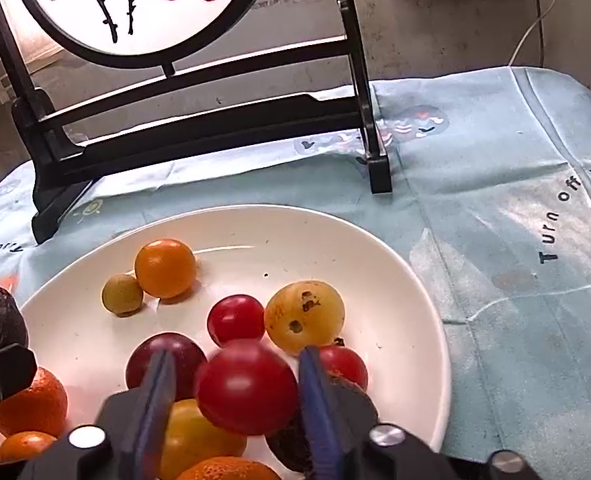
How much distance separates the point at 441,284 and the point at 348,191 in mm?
138

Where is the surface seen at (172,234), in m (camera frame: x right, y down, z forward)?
(-0.085, -0.004, 0.280)

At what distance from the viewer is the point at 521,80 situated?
437 millimetres

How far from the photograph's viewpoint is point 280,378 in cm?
10.9

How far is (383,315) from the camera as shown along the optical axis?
0.20 meters

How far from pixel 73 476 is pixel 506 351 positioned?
18.3 centimetres

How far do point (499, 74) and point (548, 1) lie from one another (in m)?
0.56

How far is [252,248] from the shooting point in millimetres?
268

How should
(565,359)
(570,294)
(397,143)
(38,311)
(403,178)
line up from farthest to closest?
(397,143), (403,178), (38,311), (570,294), (565,359)

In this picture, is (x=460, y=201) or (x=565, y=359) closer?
(x=565, y=359)

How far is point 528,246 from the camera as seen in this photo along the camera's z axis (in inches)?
8.87

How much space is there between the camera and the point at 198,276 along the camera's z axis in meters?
0.27

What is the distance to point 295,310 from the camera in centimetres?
18.9

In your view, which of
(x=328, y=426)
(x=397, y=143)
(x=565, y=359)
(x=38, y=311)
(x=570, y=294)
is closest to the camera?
(x=328, y=426)

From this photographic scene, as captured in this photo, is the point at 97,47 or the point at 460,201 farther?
the point at 97,47

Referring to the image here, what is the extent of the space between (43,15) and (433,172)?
41.4cm

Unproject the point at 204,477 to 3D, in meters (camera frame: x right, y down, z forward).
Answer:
(-0.028, 0.077, 0.116)

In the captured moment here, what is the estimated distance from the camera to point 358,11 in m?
0.84

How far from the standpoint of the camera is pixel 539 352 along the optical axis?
0.17 m

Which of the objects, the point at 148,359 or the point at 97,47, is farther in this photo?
the point at 97,47

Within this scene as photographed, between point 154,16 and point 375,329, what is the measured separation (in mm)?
318

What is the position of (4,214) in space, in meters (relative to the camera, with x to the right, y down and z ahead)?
(-0.387, -0.038, 0.454)

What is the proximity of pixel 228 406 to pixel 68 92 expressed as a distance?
1175 millimetres
